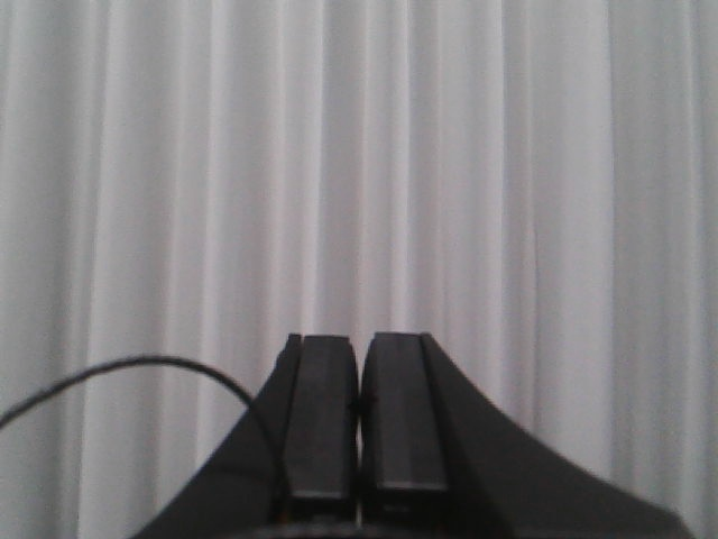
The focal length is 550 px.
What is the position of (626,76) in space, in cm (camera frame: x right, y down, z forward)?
(40.2, -25.3, 83.8)

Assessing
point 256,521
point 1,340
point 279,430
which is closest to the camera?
point 256,521

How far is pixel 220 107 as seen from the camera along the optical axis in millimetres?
812

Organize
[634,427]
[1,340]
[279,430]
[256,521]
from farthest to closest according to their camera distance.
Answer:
[634,427], [1,340], [279,430], [256,521]

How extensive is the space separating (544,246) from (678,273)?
205mm

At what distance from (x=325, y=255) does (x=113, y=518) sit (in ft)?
1.524

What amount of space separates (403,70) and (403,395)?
30.87 inches

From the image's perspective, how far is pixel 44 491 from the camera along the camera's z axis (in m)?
0.773

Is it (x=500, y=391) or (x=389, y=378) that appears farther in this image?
(x=500, y=391)

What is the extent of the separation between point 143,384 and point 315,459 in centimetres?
77.7

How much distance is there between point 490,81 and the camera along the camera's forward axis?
824 mm

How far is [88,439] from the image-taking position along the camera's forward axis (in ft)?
2.463

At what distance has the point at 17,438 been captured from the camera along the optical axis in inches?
29.87

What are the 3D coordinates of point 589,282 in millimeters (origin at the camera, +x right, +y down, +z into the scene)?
(338, 56, 813)

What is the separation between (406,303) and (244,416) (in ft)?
2.381

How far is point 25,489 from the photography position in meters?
0.761

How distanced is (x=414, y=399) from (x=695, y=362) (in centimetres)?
86.8

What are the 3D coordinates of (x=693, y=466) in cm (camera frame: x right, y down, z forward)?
(47.7, 31.7, 79.0)

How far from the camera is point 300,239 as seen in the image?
2.651 ft

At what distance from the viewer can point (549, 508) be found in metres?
0.062

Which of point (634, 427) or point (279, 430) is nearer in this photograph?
point (279, 430)

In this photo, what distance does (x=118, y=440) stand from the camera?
0.767 m

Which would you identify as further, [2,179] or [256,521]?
[2,179]
